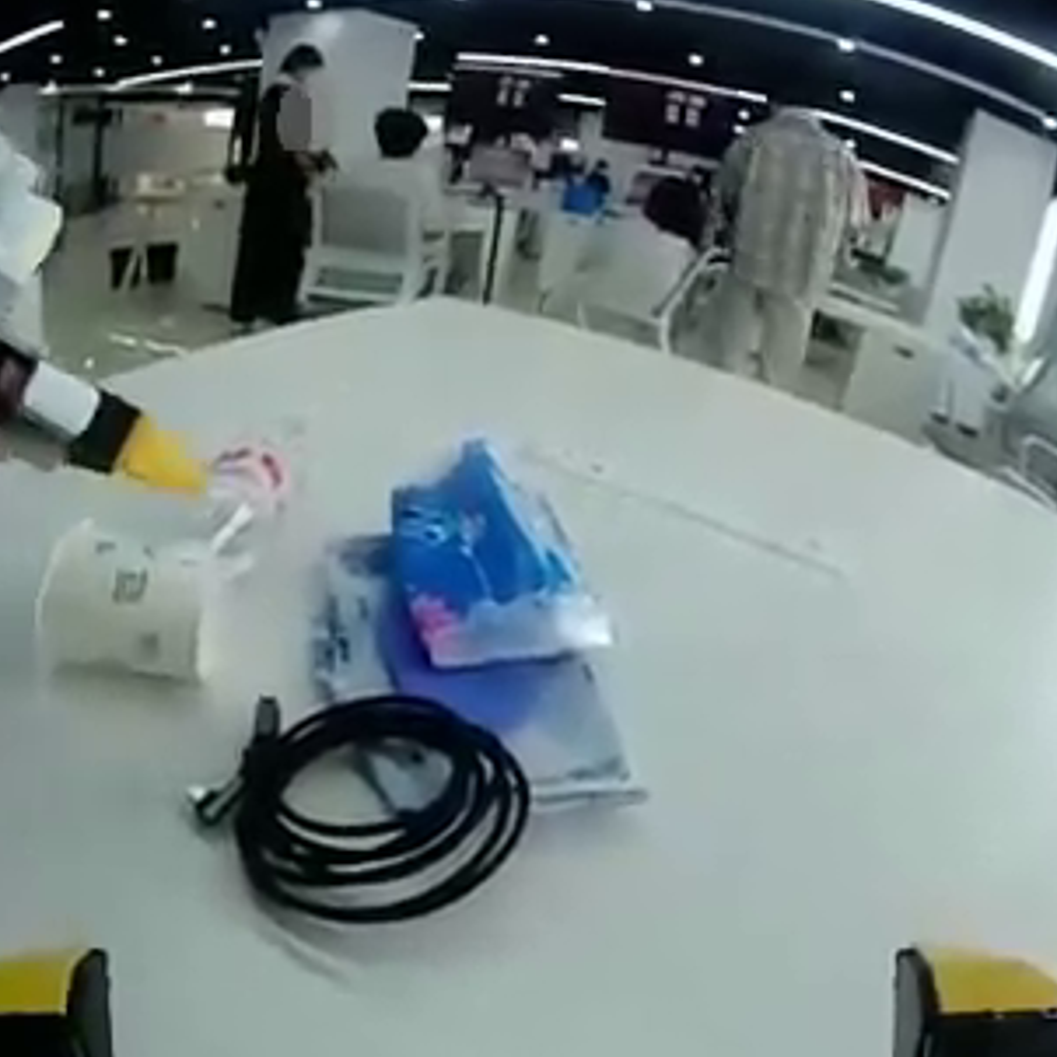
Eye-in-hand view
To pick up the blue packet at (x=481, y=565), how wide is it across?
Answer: 3.6 in
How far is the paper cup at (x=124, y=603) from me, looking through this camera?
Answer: 11.8 in
